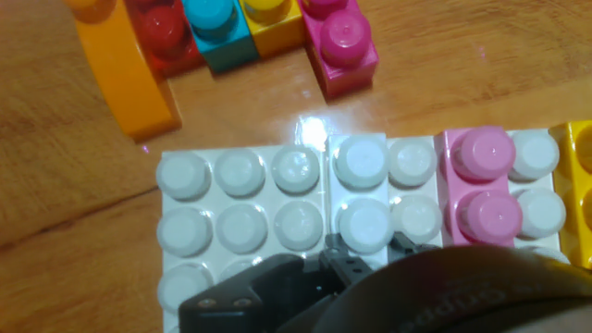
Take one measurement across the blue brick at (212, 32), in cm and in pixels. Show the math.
Real size ≈ 3.1 cm
Edges: (195, 39), (246, 20)
Apparent size = √((246 − 195)² + (39 − 20)²) = 54 px
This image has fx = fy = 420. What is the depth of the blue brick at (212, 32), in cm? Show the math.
Depth = focal length × real size ÷ apparent size = 420 × 3.1 ÷ 54 = 24.1 cm
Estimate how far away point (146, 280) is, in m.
0.259
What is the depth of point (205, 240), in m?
0.201
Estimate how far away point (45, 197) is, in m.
0.267
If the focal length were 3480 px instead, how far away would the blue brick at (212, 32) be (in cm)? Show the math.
Depth = focal length × real size ÷ apparent size = 3480 × 3.1 ÷ 54 = 199.8 cm
